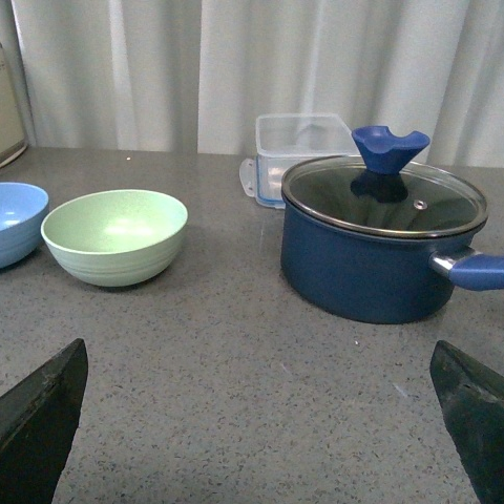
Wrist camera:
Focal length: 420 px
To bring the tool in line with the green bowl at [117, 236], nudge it left.
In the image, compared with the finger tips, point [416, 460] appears lower.
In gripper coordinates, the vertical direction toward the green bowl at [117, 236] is down.
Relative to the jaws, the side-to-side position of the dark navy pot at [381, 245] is 111 mm to the right.
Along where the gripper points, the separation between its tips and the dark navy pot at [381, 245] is 190 mm.
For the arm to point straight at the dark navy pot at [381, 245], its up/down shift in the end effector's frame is 74 mm down.
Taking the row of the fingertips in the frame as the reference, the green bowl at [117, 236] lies above it.
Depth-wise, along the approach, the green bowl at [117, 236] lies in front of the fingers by 318 mm.
